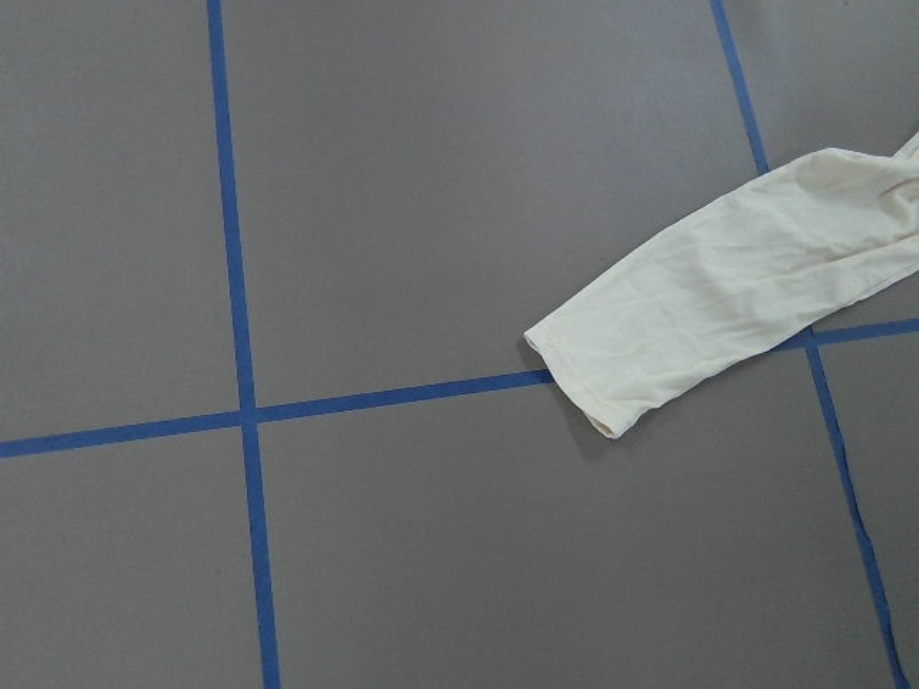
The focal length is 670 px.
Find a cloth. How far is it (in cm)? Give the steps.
Position in the image: (814, 236)
Edges: (706, 207), (780, 341)
Span in the image = √((780 − 706)² + (341 − 207)²) = 153 px
True span ≈ 11.2 cm
Depth = focal length × true span ÷ span in the image = 670 × 11.2 ÷ 153 = 49.0 cm
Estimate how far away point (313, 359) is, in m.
0.442
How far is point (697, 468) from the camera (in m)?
0.456
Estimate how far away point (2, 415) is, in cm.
41.1
